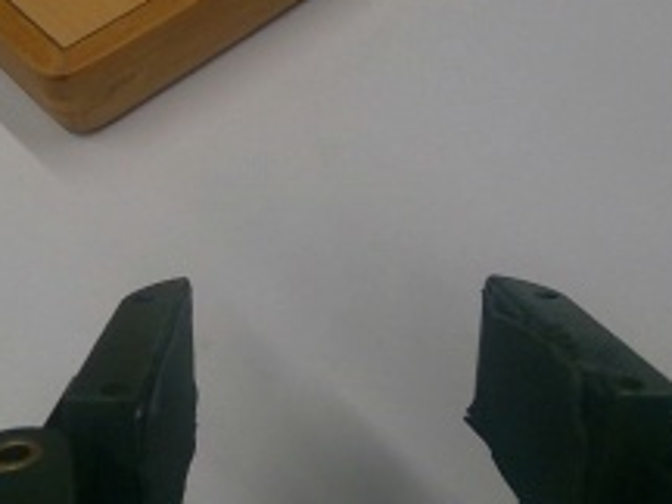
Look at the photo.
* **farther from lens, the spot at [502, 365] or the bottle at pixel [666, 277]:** Bottle not visible
* **the board at pixel [135, 1] observed depth:** 0.171 m
